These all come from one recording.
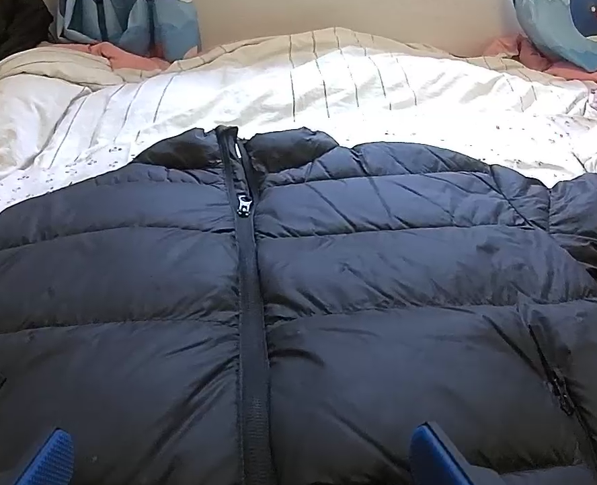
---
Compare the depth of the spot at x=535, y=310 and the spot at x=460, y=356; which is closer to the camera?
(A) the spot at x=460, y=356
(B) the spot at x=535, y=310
(A) the spot at x=460, y=356
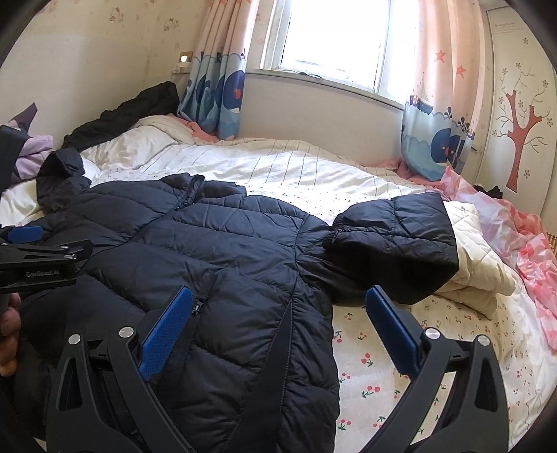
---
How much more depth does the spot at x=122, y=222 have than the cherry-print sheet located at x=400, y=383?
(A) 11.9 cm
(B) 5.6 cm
(A) 11.9 cm
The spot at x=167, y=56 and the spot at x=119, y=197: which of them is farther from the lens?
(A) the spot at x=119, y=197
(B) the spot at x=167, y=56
(B) the spot at x=167, y=56
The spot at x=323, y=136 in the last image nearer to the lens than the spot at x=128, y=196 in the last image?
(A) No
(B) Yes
(A) No
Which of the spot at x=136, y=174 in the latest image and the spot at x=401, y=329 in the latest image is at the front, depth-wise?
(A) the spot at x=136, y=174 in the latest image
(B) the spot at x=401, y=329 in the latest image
(B) the spot at x=401, y=329 in the latest image
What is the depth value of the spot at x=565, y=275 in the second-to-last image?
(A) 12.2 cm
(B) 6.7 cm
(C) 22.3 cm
(C) 22.3 cm
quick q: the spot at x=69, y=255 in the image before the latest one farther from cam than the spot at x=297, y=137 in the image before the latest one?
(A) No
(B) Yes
(A) No
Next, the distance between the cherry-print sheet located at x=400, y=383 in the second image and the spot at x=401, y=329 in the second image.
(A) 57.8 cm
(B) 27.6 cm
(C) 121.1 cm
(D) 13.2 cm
(D) 13.2 cm
